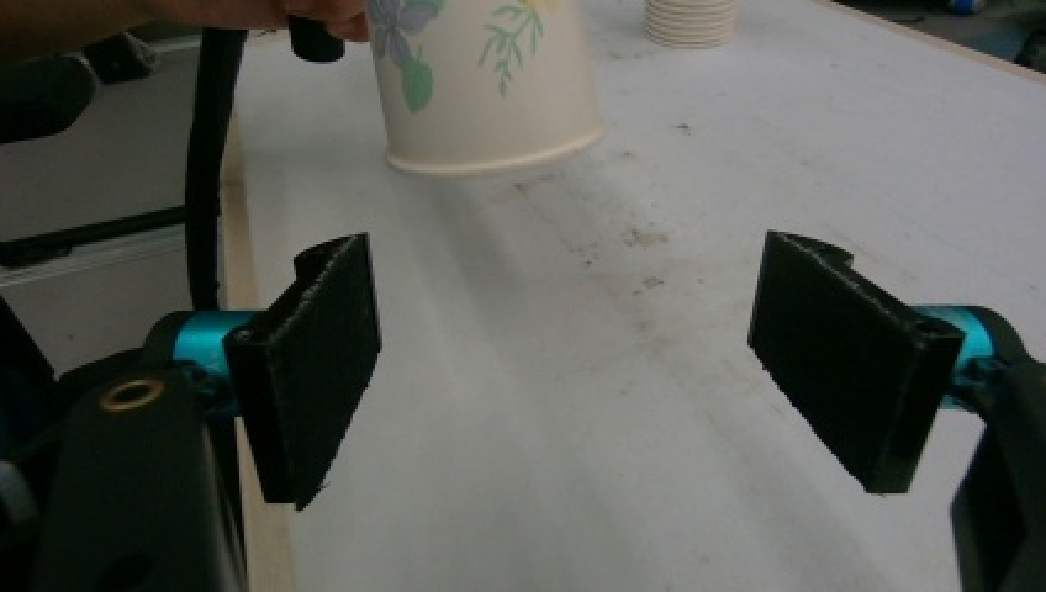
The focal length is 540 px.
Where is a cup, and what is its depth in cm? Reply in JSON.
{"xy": [482, 60], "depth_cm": 13.4}
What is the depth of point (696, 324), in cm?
21.8
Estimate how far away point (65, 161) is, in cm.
159.6
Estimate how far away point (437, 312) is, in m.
0.23
